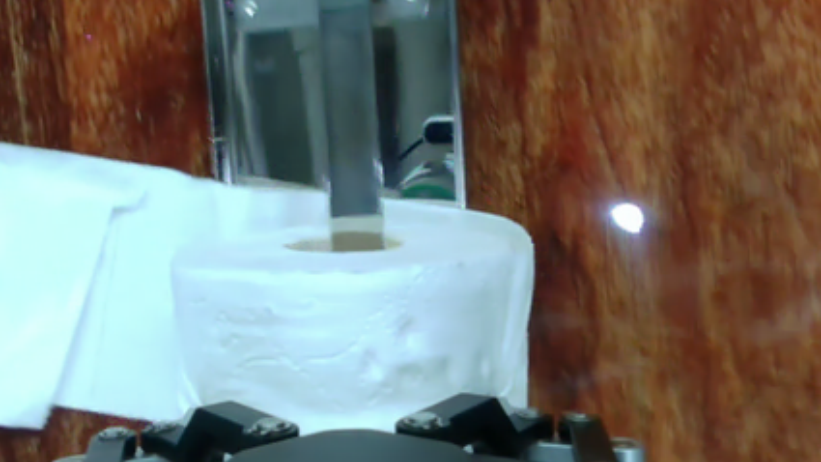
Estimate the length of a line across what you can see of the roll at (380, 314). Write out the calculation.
True size ≈ 9.5 cm
Opposite edges: (174, 305), (528, 321)
Apparent size = √((528 − 174)² + (321 − 305)²) = 354 px
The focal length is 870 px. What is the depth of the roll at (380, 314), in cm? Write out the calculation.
Depth = focal length × true size ÷ apparent size = 870 × 9.5 ÷ 354 = 23.3 cm
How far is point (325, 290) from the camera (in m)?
0.22
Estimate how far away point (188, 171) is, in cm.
36.7
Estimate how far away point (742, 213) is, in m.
0.37
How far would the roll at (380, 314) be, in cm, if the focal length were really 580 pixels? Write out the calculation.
Depth = focal length × true size ÷ apparent size = 580 × 9.5 ÷ 354 = 15.6 cm
